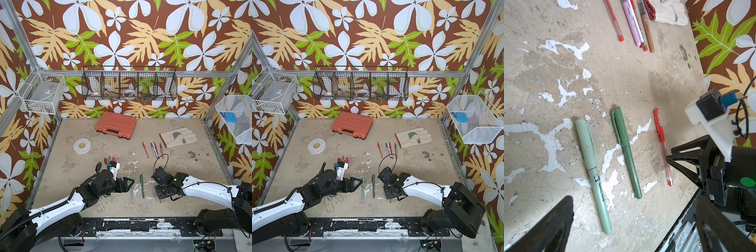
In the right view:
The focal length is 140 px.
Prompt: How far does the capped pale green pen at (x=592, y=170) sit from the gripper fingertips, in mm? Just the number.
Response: 91

